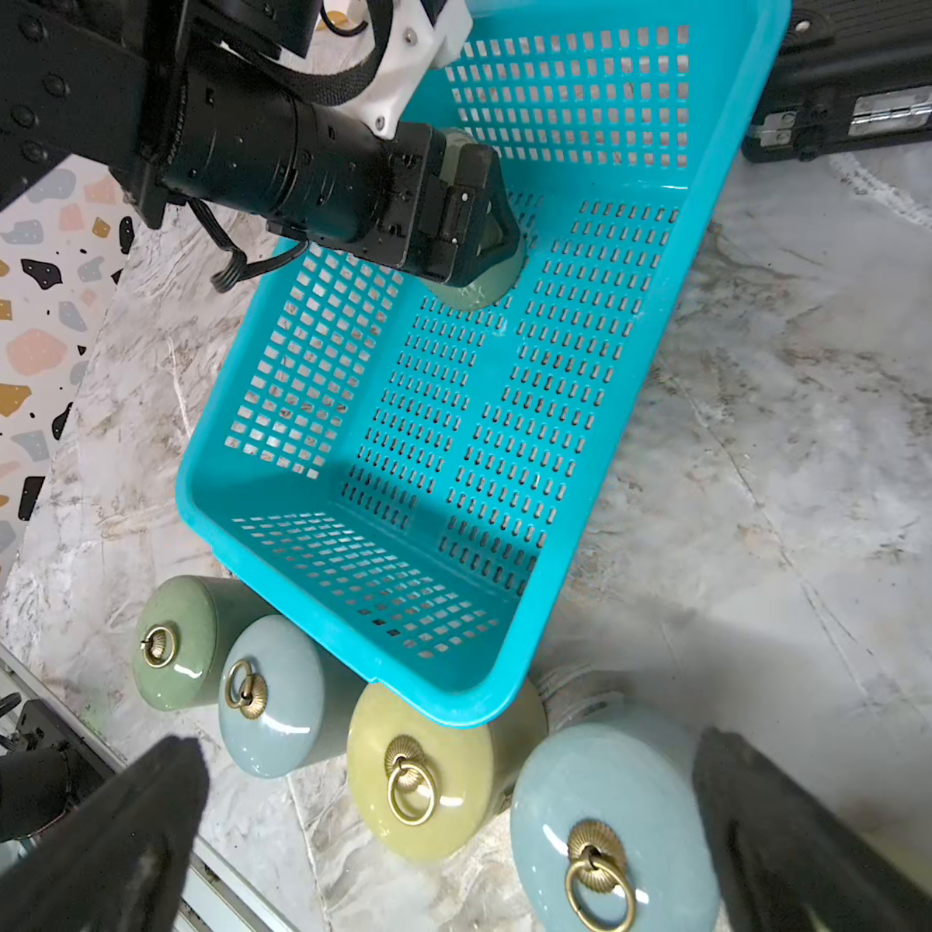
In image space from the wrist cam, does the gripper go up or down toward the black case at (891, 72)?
up
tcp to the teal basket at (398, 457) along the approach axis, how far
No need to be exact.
0.29 m
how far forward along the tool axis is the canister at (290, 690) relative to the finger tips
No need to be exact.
0.14 m
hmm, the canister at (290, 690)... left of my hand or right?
left
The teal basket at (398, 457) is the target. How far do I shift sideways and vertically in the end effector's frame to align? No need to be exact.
left 0.04 m / down 0.08 m
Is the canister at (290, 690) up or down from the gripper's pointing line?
down
